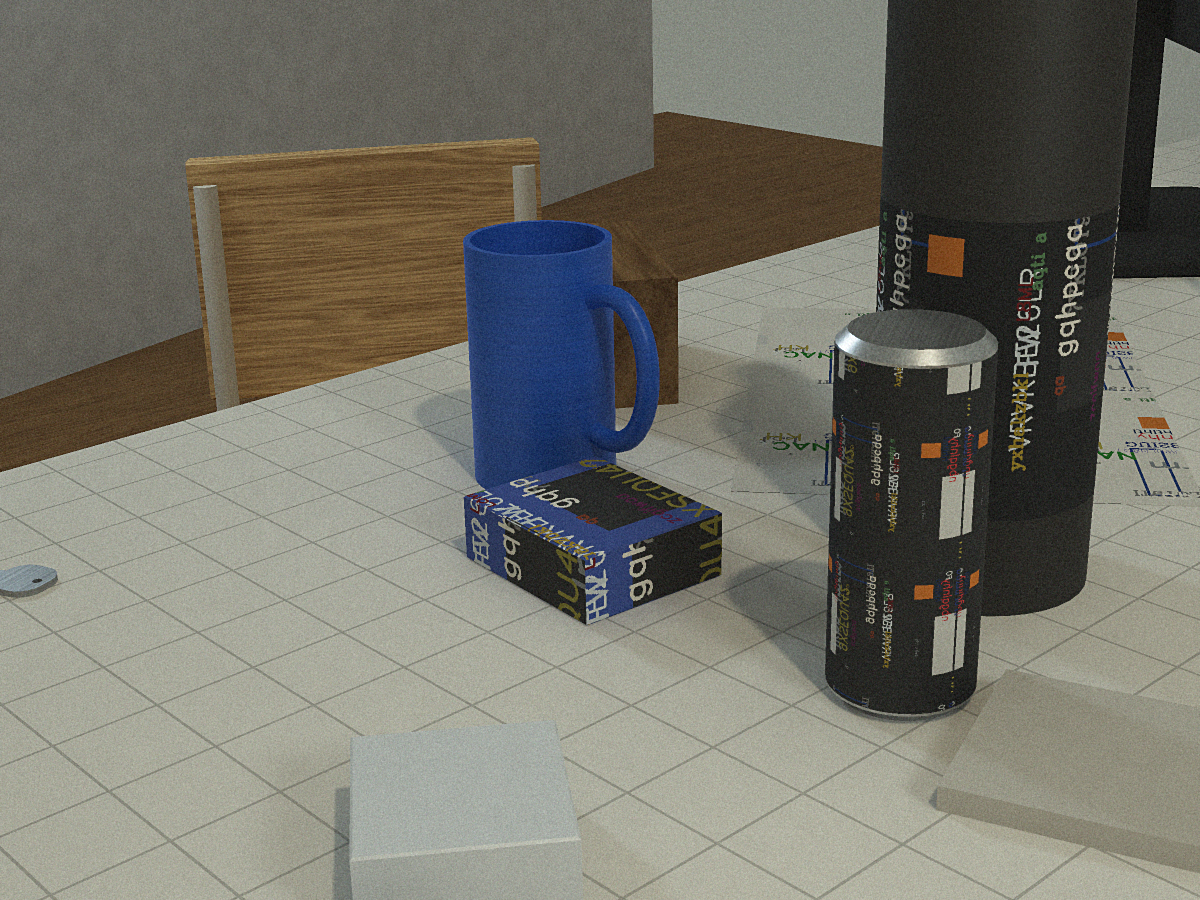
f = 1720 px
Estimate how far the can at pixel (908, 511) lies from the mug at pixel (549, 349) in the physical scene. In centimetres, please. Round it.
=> 24
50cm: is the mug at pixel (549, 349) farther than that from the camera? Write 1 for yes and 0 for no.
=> 1
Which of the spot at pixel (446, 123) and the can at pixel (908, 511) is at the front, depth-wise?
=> can at pixel (908, 511)
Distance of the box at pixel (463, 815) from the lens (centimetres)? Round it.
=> 49
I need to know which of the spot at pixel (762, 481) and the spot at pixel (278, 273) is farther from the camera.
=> spot at pixel (278, 273)
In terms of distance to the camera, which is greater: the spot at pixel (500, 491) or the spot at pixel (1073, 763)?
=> spot at pixel (500, 491)
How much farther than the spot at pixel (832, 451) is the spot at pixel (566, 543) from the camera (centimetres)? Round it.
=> 9
